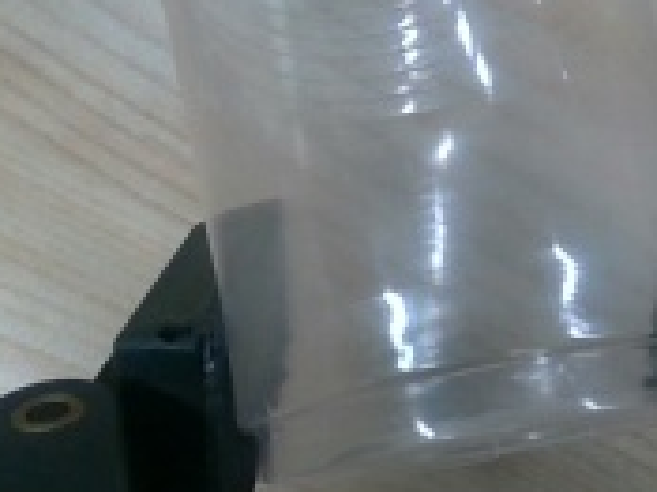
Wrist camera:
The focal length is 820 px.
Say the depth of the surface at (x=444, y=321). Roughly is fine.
Roughly 7cm.
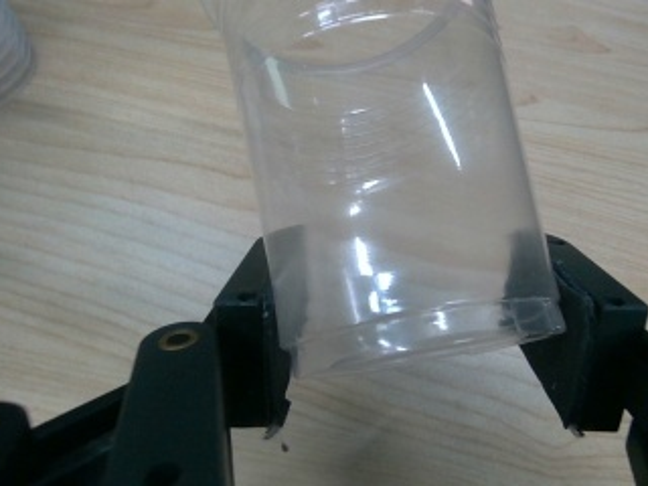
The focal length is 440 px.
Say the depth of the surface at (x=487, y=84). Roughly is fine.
Roughly 8cm.
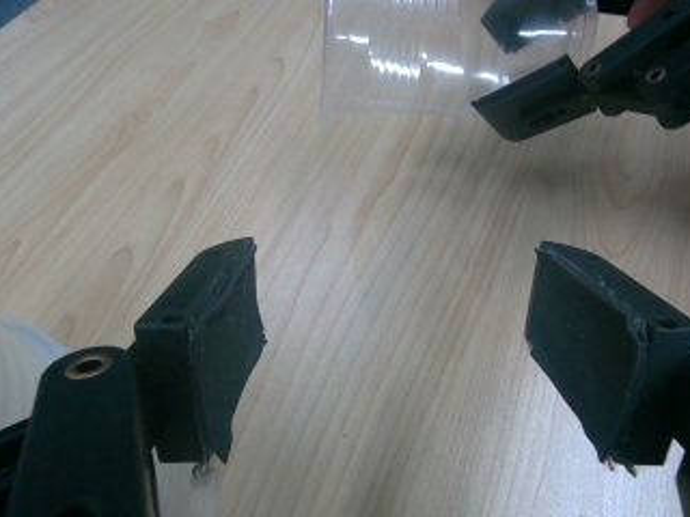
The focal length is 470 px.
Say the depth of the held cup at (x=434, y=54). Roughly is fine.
Roughly 18cm.
